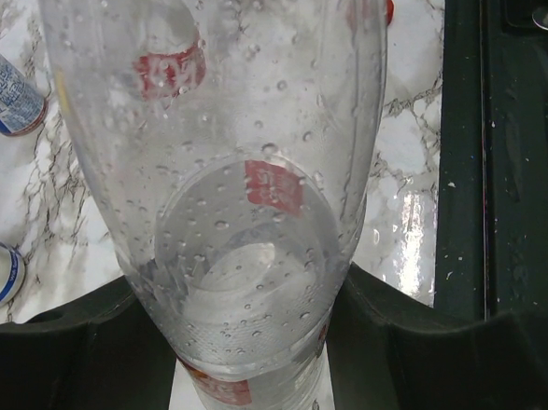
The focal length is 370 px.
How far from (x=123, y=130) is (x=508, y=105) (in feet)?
1.061

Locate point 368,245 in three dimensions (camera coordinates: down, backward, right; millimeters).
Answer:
(29, -262, 67)

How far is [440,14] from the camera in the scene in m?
0.335

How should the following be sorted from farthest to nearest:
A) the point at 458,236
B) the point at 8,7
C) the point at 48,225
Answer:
the point at 8,7 > the point at 48,225 > the point at 458,236

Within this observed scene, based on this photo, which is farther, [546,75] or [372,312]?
[546,75]

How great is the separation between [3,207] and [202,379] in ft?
0.942

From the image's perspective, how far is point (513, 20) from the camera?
31.9 centimetres

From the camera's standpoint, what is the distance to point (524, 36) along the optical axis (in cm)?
31.8

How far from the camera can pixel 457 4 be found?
1.125 ft

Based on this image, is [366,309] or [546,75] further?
[546,75]

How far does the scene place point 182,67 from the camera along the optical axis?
6.1 centimetres

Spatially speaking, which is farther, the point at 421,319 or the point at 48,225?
the point at 48,225

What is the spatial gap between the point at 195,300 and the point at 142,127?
41 mm

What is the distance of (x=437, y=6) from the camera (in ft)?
1.114

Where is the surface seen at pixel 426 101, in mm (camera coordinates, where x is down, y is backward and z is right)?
(-86, -302, 126)

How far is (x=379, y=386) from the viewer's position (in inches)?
2.64

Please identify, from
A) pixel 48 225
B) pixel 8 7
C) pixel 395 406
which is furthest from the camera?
pixel 8 7

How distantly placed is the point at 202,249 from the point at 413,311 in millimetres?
47

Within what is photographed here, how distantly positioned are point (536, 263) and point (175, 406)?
25.8 cm

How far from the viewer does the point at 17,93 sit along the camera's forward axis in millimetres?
303

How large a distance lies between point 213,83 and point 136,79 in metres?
0.013

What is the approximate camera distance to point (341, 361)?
102 mm

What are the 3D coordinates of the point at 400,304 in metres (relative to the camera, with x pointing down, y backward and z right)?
(0.023, -0.083, 0.029)
